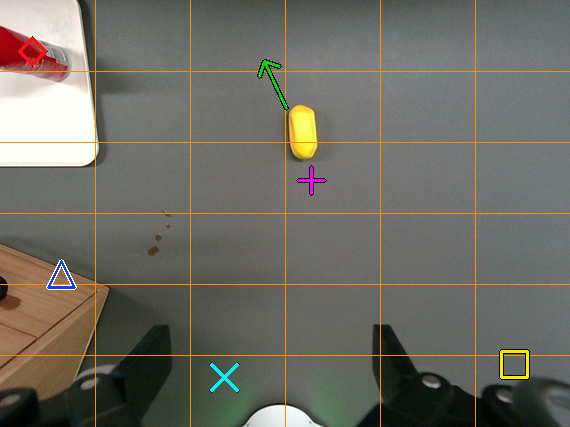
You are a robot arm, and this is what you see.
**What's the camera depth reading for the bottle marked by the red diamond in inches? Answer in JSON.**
{"estimate_in": 17.9}

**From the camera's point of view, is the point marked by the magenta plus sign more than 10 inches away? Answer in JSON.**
{"estimate": true}

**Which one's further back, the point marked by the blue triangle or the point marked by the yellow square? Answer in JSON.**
{"estimate": "point marked by the yellow square"}

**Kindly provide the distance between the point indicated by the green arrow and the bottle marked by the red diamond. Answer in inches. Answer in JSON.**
{"estimate_in": 12.5}

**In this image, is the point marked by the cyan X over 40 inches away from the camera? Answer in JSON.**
{"estimate": false}

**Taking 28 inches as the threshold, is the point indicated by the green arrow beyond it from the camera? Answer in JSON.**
{"estimate": false}

